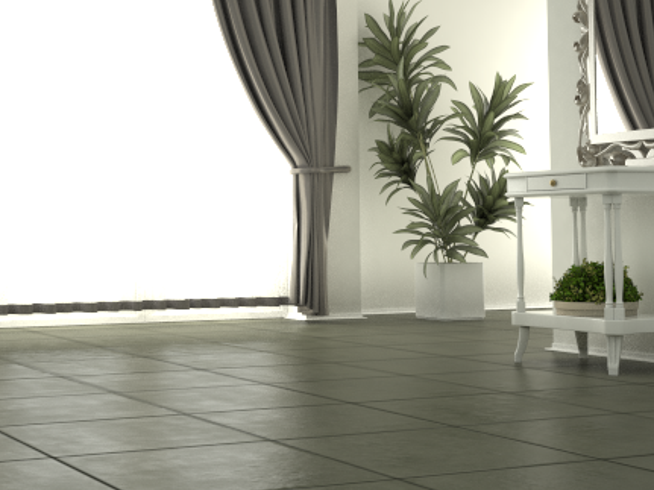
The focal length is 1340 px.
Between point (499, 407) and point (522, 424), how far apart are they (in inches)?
14.5

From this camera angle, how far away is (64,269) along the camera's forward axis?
767cm

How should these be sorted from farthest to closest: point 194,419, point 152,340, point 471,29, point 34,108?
point 471,29 → point 34,108 → point 152,340 → point 194,419

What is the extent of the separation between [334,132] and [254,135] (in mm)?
522

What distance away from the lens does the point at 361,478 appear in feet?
10.2

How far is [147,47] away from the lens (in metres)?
7.93

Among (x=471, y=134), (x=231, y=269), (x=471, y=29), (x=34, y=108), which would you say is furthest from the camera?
(x=471, y=29)

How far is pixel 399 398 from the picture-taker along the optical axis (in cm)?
457

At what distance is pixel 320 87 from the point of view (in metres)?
8.26

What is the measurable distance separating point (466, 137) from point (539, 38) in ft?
4.36

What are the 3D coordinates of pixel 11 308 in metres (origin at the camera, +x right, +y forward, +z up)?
(-1.80, 7.55, -0.37)

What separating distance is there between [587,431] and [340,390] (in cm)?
115

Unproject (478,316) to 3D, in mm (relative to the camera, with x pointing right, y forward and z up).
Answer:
(941, 8562, -442)

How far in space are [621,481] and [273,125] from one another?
523 cm

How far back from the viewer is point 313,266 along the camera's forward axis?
814 centimetres

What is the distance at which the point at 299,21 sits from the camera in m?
8.17

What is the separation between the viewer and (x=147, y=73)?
7.93 metres

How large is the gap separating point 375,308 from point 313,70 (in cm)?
178

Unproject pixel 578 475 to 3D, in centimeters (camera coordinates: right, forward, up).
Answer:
(57, 316, -52)

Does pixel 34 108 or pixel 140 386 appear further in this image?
pixel 34 108

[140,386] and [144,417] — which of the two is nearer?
[144,417]

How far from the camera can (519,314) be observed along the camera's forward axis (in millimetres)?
5796
